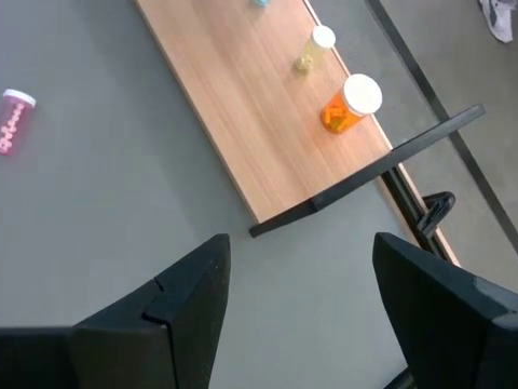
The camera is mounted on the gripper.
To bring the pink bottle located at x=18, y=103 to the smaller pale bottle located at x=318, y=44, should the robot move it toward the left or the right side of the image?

right

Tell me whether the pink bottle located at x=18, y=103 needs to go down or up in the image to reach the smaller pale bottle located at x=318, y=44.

up

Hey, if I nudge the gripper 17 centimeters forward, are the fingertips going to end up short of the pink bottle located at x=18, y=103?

yes

